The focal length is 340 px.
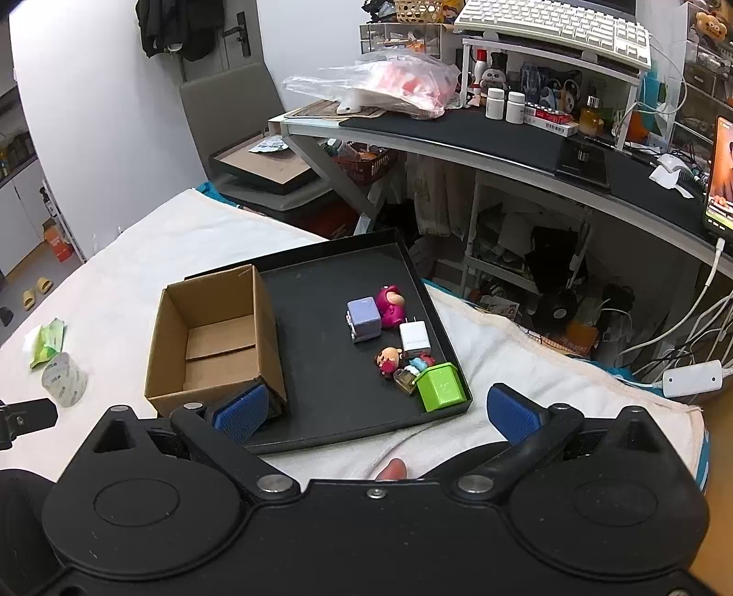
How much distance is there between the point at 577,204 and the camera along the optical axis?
23.38 inches

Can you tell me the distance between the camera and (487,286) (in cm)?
103.6

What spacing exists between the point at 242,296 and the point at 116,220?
5.085 ft

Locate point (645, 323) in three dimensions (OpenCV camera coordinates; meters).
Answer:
(0.814, 0.067, 0.794)

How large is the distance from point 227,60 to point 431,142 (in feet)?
4.322

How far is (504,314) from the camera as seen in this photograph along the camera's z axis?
789mm

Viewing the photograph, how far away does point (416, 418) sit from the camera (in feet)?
1.236

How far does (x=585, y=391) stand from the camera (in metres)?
0.387

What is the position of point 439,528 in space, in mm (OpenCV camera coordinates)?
(10, 36, 45)

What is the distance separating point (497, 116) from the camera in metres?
0.514

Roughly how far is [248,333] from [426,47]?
2.230 feet

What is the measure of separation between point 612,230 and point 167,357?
99.8 cm

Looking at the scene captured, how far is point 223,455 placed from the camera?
6.3 cm

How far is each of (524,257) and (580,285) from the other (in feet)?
0.566

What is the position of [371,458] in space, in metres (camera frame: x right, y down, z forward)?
(-0.006, 0.179, 0.363)

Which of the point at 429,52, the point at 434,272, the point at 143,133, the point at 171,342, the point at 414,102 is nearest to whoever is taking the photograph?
the point at 171,342

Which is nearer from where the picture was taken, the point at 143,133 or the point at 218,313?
the point at 218,313

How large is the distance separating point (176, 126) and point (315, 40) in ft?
3.615

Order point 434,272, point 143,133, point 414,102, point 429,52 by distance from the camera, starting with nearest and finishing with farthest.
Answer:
point 414,102 < point 429,52 < point 434,272 < point 143,133

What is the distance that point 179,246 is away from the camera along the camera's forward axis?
69.7cm

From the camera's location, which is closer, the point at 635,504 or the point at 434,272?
the point at 635,504

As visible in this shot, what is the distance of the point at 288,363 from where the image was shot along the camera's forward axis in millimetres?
466

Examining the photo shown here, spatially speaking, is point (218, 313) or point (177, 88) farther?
point (177, 88)
